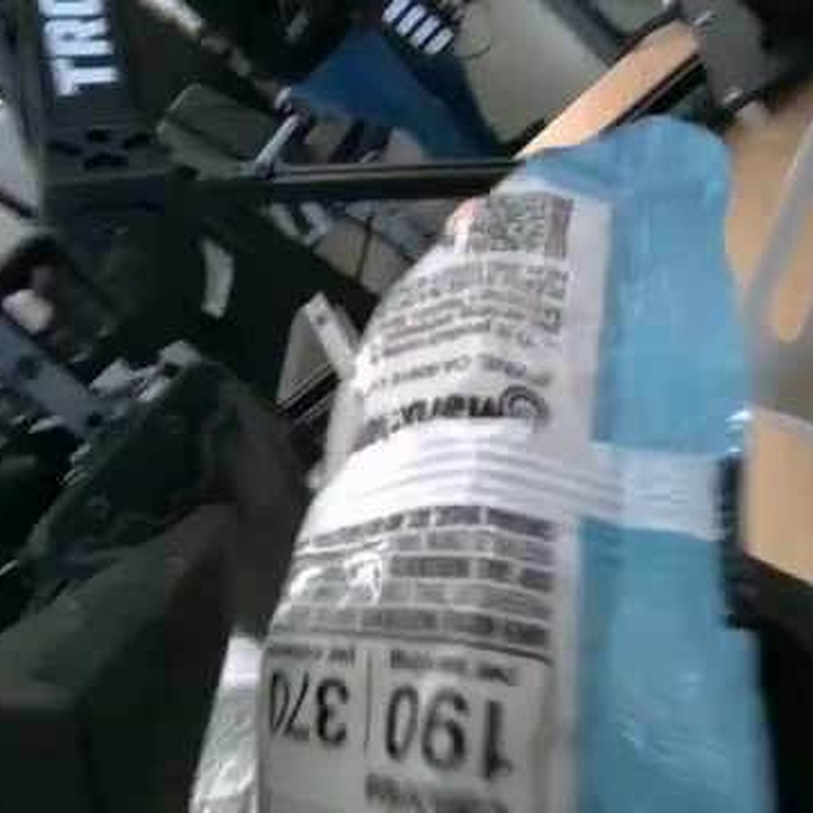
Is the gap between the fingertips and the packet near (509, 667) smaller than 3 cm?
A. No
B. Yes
A.
